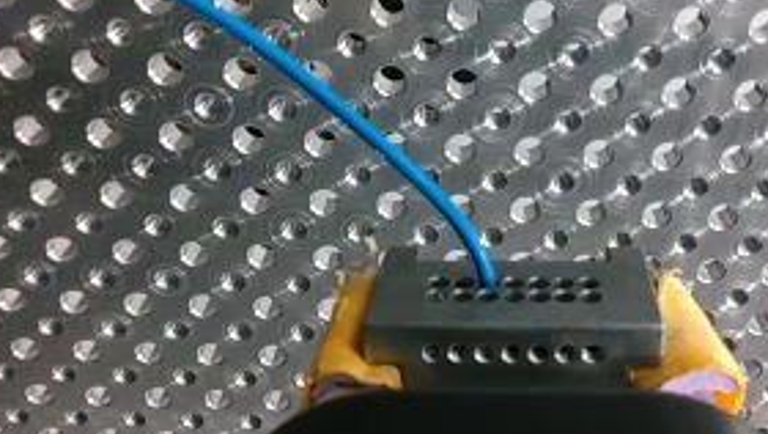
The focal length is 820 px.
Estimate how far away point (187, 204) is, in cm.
24.9
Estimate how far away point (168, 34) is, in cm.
22.1
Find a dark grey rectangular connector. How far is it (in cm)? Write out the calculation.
Location: (549, 330)
Opposite edges: (368, 317), (659, 317)
Span in pixels = 659 - 368 = 291 px
Real span: about 4.4 cm
Distance from the camera = focal length * real span / span in pixels = 820 * 4.4 / 291 = 12.4 cm
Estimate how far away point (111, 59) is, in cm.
22.4
